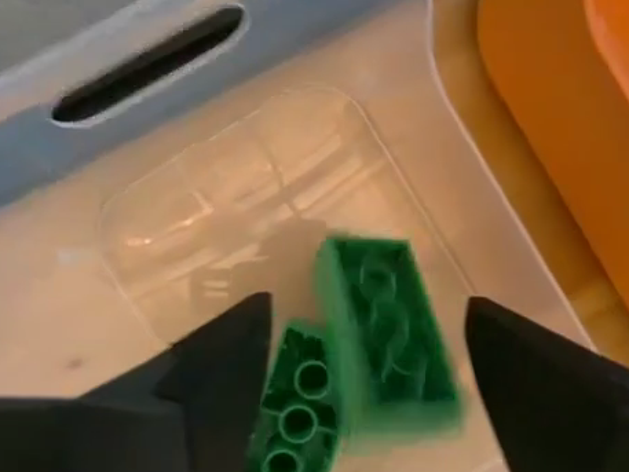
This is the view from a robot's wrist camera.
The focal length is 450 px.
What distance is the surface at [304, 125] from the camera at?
Depth: 0.189m.
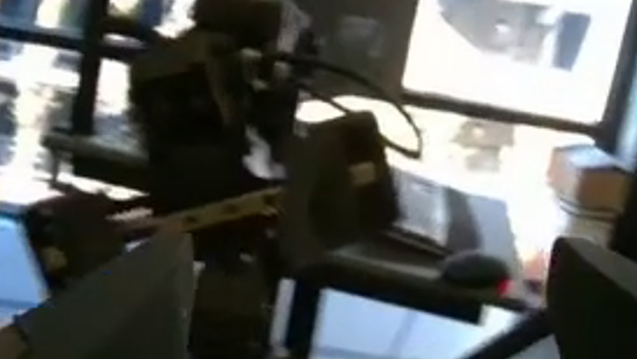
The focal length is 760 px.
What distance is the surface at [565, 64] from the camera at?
Depth: 3.689m.
